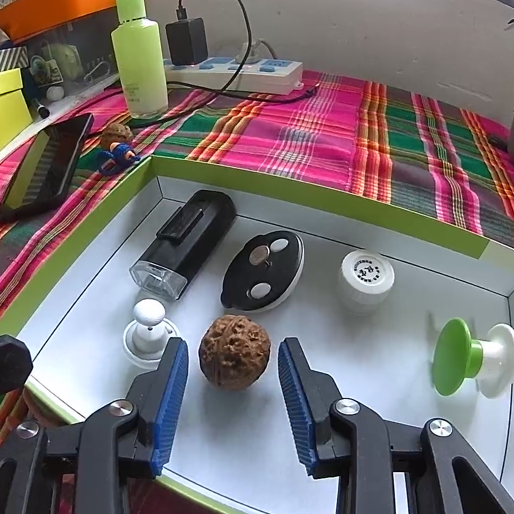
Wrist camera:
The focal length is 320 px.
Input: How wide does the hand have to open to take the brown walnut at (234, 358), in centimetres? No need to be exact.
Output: Something like 3 cm.
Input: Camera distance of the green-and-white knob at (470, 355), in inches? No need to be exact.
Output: It's 4 in away.
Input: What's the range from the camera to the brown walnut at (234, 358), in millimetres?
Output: The camera is 113 mm from the brown walnut at (234, 358).
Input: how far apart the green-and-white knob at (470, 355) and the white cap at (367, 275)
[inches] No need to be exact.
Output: About 2 in.
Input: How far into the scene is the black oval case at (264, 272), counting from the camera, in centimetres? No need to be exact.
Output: It's 14 cm away.
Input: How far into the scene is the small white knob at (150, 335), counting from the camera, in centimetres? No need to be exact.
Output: I'd estimate 12 cm.
